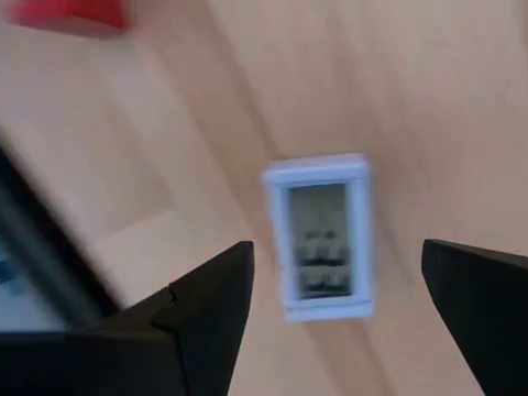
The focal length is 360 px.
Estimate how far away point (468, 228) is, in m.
0.145
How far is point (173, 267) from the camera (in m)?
0.151
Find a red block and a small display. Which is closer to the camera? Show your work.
Red block: at (94, 18), depth: about 10.2 cm
Small display: at (318, 201), depth: about 12.7 cm
Compare the depths: 10.2 < 12.7
Closer to the camera: red block
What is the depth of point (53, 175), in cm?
13.8
